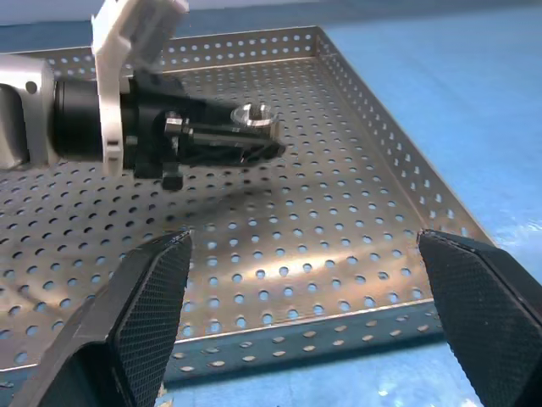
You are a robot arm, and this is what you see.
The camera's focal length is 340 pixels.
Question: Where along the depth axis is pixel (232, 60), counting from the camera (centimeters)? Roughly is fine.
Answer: 42 centimeters

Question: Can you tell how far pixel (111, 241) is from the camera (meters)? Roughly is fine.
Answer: 0.23 meters

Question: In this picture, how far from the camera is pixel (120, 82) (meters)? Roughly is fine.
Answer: 0.19 meters

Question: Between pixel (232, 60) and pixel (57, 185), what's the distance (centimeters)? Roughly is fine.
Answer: 25 centimeters

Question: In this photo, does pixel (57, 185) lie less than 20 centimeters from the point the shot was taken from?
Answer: no

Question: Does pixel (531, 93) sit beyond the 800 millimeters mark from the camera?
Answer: no

